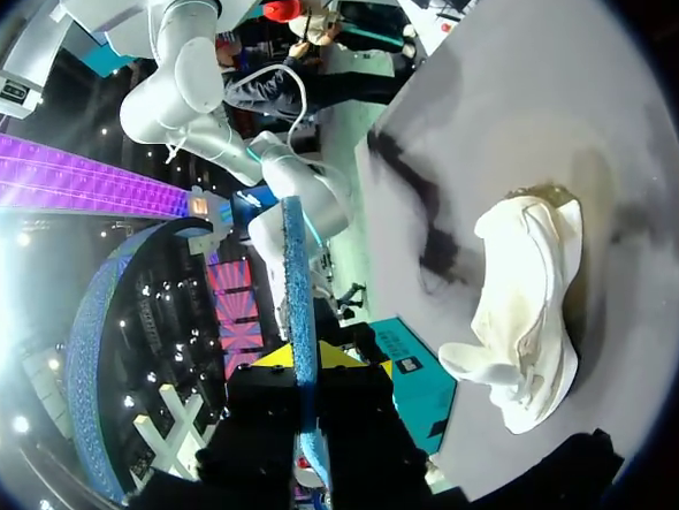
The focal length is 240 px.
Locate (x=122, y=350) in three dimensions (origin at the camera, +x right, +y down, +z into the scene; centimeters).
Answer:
(-418.5, 190.9, 305.1)

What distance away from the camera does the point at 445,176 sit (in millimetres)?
392

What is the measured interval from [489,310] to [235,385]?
242 mm

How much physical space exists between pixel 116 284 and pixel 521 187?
5200mm

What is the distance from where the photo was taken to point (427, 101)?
371 millimetres

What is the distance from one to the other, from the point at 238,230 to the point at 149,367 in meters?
4.427

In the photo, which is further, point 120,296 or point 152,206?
point 152,206

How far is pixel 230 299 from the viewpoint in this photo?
6537 millimetres

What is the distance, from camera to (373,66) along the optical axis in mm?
1945

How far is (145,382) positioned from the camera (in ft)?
11.265

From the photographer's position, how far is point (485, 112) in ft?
0.815

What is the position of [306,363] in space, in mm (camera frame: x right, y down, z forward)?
(-11, 36, 76)

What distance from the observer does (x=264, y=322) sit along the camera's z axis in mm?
6802

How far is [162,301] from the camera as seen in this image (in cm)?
466.9

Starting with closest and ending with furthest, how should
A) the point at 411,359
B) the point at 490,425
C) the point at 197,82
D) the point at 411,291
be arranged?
the point at 197,82 → the point at 490,425 → the point at 411,359 → the point at 411,291

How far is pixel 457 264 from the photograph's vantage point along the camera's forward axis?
409 millimetres

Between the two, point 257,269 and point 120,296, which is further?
point 257,269

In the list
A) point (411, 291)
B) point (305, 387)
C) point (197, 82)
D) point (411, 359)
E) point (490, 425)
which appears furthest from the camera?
point (411, 291)

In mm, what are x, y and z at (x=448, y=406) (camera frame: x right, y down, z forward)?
(255, 343, 436)

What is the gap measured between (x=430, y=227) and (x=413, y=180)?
116 mm

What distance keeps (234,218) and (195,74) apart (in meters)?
6.778

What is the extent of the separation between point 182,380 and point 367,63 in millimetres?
7296

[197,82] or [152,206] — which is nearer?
[197,82]
